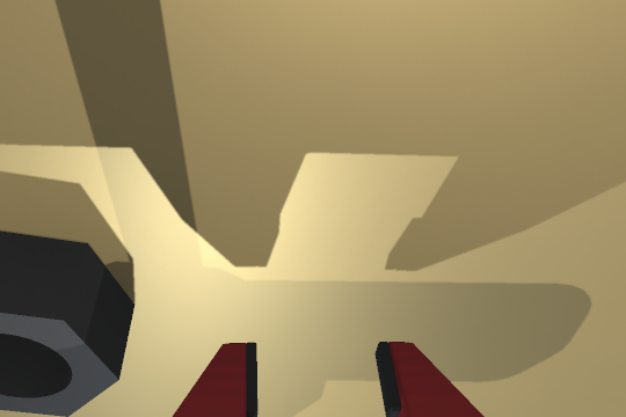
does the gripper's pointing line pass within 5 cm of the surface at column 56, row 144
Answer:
No
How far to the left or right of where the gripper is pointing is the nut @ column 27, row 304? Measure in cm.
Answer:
left 5.7
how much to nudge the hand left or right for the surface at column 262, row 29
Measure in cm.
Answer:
left 1.2
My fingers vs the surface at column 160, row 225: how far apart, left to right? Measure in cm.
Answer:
left 3.3
